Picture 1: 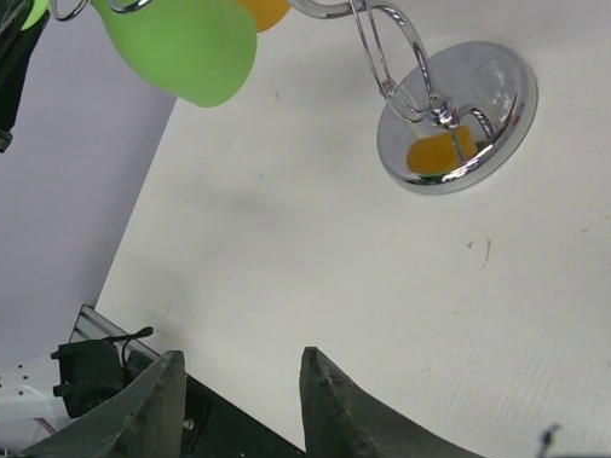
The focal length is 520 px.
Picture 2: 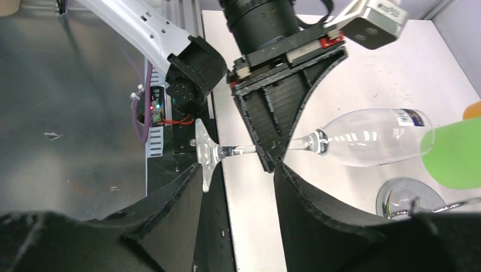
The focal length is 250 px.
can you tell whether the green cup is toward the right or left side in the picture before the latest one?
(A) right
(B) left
B
